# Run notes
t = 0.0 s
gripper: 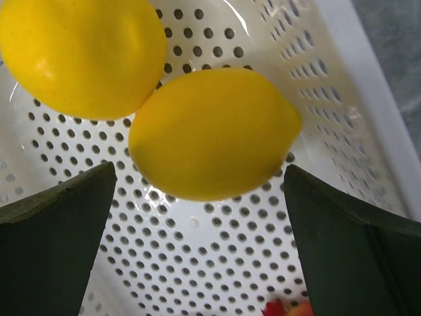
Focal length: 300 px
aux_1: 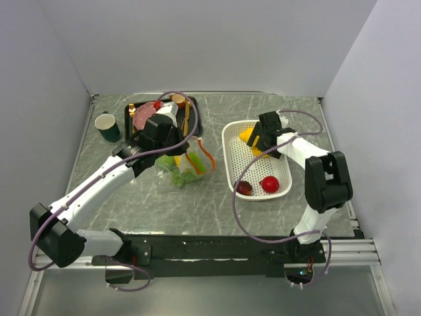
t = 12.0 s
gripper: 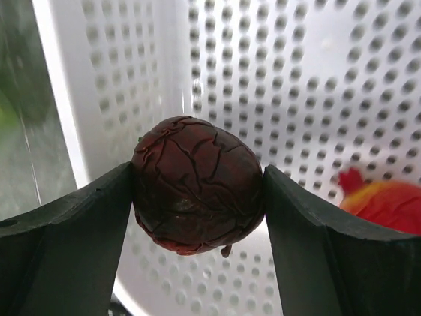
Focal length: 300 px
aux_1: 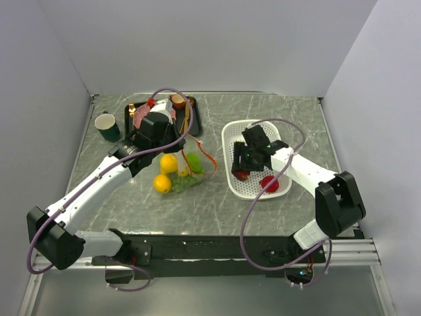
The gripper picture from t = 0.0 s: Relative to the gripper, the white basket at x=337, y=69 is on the right.
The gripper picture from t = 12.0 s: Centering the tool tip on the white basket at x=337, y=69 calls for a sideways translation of 0.08 m to the right.
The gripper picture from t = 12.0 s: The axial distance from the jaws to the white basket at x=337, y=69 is 0.06 m.
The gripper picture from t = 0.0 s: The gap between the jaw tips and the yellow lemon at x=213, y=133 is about 0.03 m.
